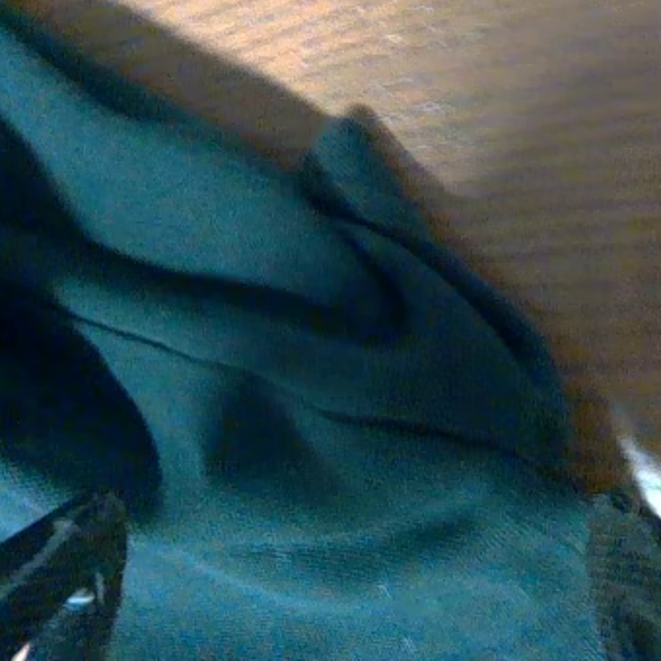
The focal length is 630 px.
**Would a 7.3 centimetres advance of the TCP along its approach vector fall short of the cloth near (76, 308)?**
no

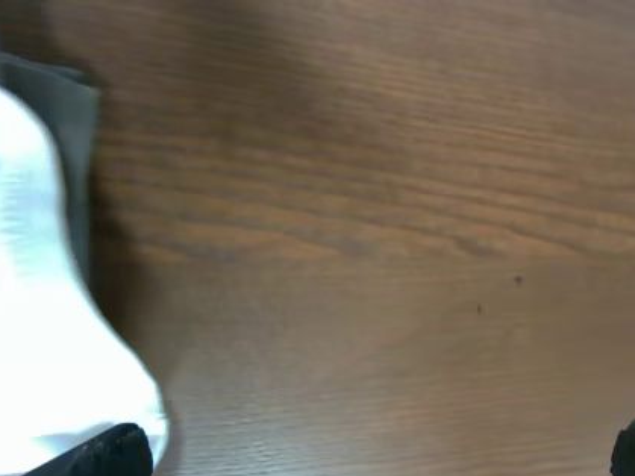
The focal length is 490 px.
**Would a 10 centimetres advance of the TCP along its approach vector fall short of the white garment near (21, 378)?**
no

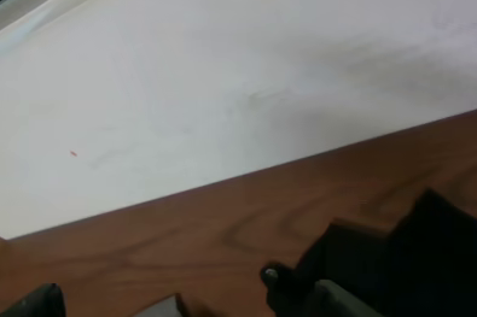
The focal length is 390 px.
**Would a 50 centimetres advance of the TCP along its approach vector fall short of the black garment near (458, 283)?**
no

